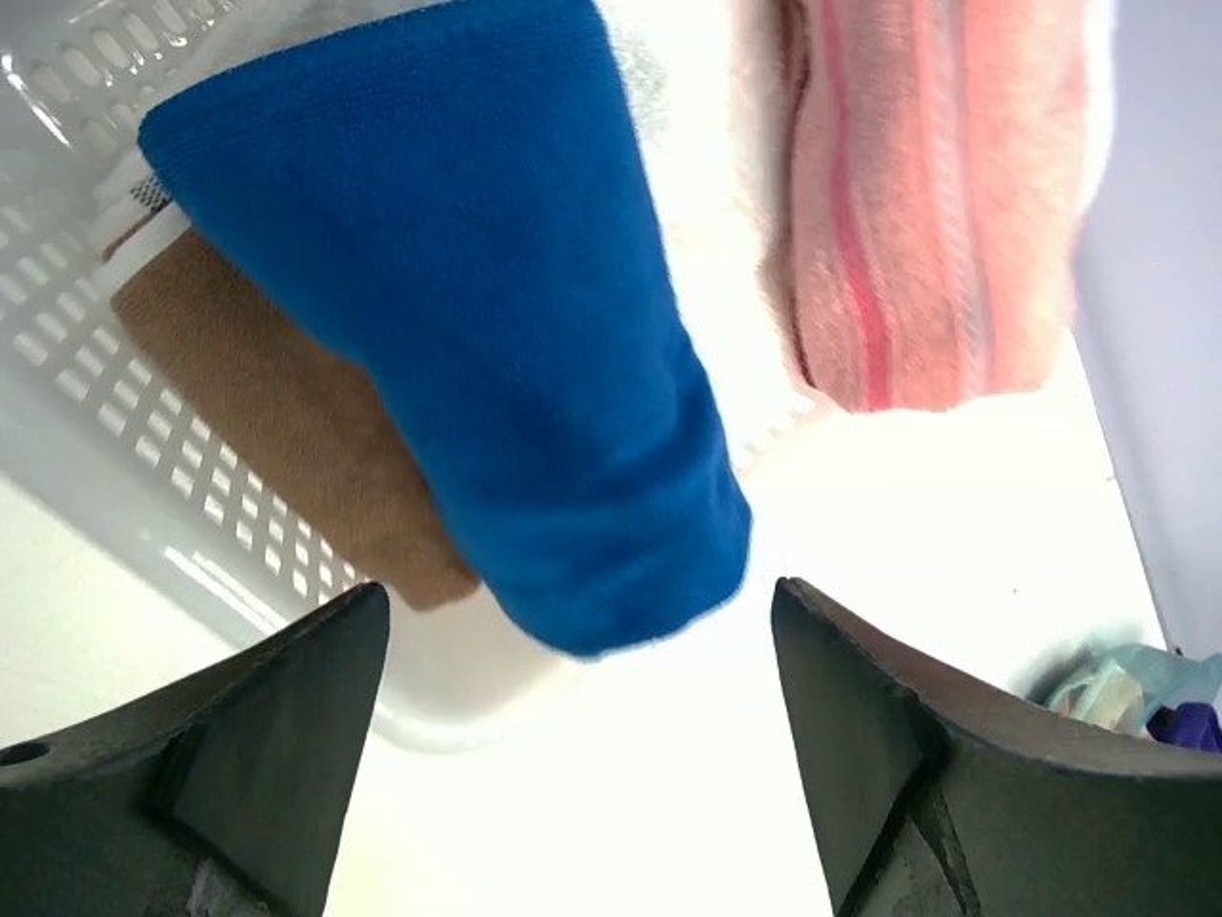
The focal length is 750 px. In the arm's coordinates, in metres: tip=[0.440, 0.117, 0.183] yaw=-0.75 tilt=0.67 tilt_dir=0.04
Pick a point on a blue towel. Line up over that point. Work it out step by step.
Blue towel: pixel (422, 180)
Going straight down, the gripper lands at: (522, 526)
Error right in the image ≈ -0.018 m
Error up in the image ≈ 0.075 m
Image right, in the arm's axes = (cos(yaw), sin(yaw)) = (cos(-0.75), sin(-0.75)) = (0.732, -0.682)
Image up, in the arm's axes = (-sin(yaw), cos(yaw)) = (0.682, 0.732)
Move = error right · image right + error up · image up = -0.018 · (0.732, -0.682) + 0.075 · (0.682, 0.732) = (0.038, 0.067) m
New position = tip + move = (0.440, 0.117) + (0.038, 0.067) = (0.478, 0.184) m
Length of the move = √(0.038² + 0.067²) = 0.077 m
Lined up before moving (within 0.02 m)? 0.077 ≥ 0.02, so no
